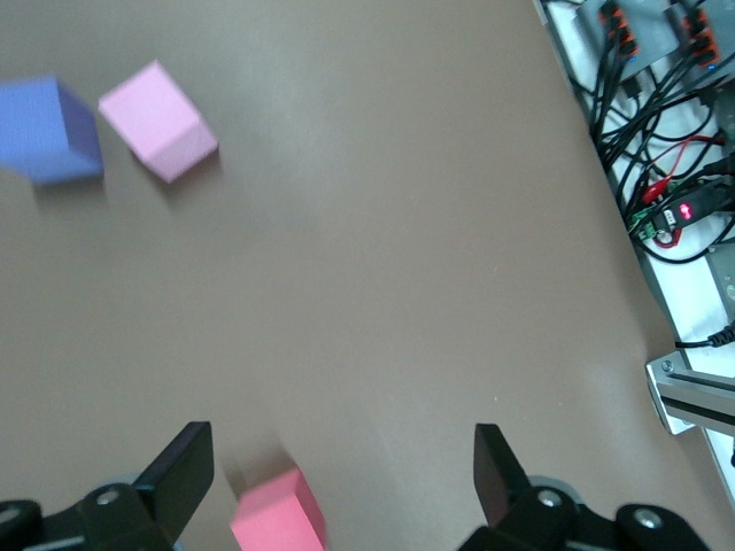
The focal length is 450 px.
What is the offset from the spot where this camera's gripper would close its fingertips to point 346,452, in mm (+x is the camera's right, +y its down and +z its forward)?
(-14, 105, 268)

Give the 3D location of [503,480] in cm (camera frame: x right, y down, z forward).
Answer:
(3.5, 5.3, 11.7)

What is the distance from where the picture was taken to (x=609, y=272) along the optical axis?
471mm

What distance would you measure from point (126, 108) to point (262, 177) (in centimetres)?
12.6

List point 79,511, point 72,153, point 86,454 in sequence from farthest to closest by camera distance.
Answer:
point 86,454, point 72,153, point 79,511

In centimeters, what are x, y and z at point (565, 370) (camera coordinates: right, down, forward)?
(20.2, 9.3, 46.0)

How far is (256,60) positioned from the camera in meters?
0.439

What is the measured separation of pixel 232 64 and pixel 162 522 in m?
0.433

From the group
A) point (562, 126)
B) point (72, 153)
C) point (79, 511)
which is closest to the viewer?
point (79, 511)

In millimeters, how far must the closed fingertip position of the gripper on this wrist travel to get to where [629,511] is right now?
95

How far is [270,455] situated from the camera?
0.425m

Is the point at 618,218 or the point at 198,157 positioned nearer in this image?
the point at 198,157

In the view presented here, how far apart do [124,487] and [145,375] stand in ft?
1.129

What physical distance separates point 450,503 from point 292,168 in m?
0.368

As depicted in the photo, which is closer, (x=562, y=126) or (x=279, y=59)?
(x=279, y=59)

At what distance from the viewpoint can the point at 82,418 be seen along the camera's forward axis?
1.336ft

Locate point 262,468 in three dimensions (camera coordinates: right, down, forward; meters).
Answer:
(-0.104, 0.180, 0.424)

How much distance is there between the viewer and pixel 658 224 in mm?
477

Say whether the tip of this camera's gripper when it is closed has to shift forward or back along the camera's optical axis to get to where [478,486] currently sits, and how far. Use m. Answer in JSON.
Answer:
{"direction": "back", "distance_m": 0.019}

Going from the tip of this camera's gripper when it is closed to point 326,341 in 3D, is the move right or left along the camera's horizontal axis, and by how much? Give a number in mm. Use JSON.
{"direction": "left", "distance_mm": 33}

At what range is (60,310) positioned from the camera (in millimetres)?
410

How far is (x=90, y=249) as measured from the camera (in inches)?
16.33

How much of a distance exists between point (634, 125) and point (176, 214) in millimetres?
485

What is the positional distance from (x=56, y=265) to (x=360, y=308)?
286 mm

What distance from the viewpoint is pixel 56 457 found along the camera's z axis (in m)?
0.403

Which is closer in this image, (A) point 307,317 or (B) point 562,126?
(A) point 307,317

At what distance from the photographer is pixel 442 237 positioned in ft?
1.484
